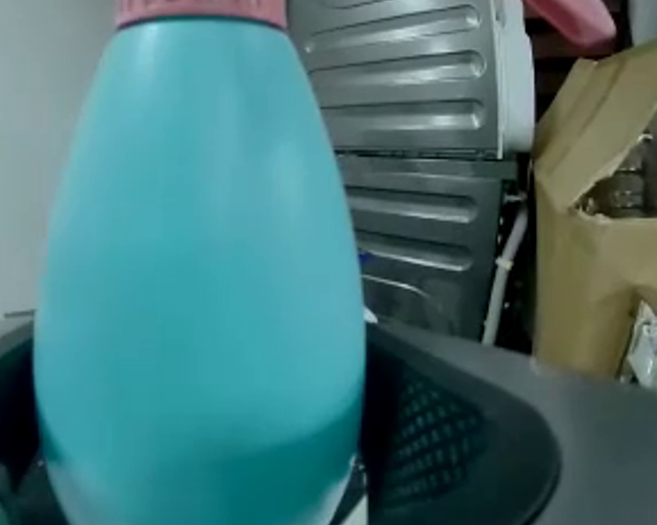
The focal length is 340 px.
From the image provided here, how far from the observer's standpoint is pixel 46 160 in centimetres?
131.7

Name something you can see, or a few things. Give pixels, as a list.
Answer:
- bottle [205,289]

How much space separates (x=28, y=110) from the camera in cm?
114.6

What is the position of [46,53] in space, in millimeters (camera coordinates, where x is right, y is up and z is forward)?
(-1400, 1031, 1120)

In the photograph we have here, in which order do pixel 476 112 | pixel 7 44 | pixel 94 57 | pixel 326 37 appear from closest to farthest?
pixel 476 112 < pixel 326 37 < pixel 7 44 < pixel 94 57

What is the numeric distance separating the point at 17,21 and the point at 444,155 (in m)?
1.967

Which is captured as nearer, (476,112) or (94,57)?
(476,112)

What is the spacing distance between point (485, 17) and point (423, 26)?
0.399ft

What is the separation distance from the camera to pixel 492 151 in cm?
63.8

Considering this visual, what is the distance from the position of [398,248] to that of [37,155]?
1.743 meters

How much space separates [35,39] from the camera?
1.041 meters

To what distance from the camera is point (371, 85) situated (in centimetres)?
69.2

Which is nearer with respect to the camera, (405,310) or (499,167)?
(499,167)

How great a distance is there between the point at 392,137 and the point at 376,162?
0.062 m

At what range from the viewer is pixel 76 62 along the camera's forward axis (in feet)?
4.204

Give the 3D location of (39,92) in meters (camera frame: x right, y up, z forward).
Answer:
(-1.428, 0.812, 1.163)

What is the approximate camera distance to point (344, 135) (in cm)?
74.9

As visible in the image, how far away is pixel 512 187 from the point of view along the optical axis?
25.79 inches
